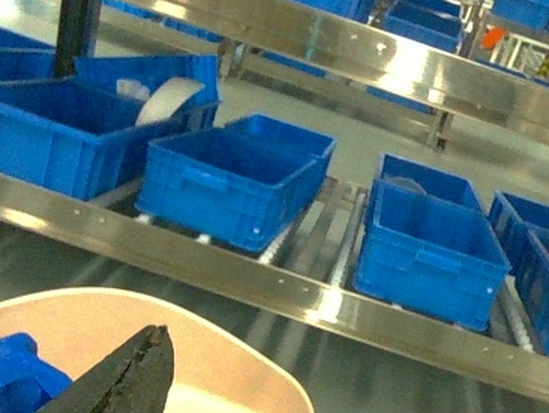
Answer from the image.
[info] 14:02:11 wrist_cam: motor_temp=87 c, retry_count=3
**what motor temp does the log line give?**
87 c

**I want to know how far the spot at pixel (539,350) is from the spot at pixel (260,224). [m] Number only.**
0.69

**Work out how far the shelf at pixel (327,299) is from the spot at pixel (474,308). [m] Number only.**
0.32

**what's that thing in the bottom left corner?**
it's a bright blue, lumpy-looking object.

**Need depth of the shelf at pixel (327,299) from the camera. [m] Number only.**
1.31

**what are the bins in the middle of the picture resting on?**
they're resting on a metal rack with rollers.

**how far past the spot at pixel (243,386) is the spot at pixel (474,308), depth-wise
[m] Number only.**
0.94

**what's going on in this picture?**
blue plastic bins sit on a metal roller rack, with part of a pale rounded container and a dark gripper-like shape in the foreground.

